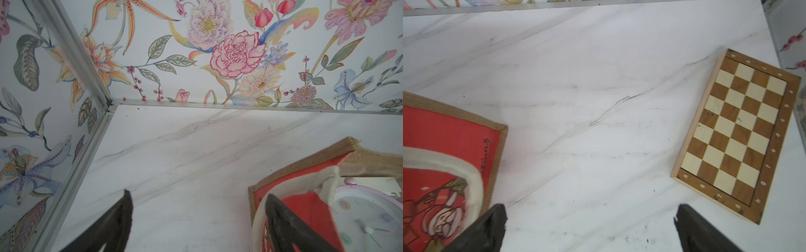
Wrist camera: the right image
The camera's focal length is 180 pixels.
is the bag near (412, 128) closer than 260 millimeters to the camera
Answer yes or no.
yes
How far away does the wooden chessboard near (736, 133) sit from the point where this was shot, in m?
0.301 meters
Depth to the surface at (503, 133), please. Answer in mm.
324 millimeters
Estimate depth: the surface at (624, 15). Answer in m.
0.382 meters
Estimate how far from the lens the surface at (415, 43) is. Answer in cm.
37.0 centimeters
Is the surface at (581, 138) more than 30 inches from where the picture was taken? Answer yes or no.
no
